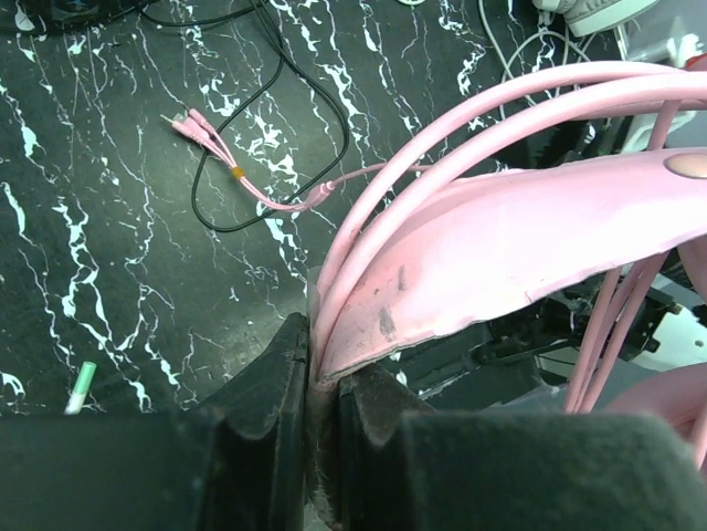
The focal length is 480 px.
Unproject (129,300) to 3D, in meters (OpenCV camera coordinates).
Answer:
(-0.227, 0.035, 0.471)

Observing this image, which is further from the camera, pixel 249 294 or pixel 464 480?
pixel 249 294

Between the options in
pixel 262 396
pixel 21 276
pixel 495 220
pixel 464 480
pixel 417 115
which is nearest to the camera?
pixel 464 480

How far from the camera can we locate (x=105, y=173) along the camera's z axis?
460 mm

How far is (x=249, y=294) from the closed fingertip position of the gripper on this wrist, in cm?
37.6

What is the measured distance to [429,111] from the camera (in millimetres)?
572

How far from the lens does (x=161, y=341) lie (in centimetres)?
48.3

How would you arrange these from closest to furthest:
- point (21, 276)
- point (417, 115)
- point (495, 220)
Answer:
point (495, 220) < point (21, 276) < point (417, 115)

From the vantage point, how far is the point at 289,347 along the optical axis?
4.40 inches

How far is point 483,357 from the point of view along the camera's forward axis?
1.982 ft

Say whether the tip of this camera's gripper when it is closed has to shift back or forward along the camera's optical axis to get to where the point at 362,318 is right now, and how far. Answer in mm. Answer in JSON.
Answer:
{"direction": "back", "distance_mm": 45}

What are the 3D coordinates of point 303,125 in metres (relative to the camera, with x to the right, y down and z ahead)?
(-0.056, -0.153, 0.523)

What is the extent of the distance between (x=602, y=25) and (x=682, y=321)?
35.3 centimetres

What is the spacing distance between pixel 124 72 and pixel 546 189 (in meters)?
0.479

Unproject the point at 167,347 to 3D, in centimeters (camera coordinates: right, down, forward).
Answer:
(-19.3, 8.5, 48.4)

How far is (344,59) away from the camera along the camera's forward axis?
0.536m

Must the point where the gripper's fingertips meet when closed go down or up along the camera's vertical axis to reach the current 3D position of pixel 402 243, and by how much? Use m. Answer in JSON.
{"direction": "up", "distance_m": 0.024}

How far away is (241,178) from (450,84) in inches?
10.91

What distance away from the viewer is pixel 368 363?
98 millimetres

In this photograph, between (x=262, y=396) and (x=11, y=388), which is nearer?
(x=262, y=396)

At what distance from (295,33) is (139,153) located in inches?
8.32

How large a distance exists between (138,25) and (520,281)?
0.506 metres

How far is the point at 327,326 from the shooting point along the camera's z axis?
110 millimetres

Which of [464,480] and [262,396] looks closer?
[464,480]

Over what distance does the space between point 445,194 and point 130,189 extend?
431mm

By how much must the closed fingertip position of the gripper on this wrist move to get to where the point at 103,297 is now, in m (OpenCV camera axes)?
(-0.240, 0.012, 0.314)

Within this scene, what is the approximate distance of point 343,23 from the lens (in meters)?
0.534
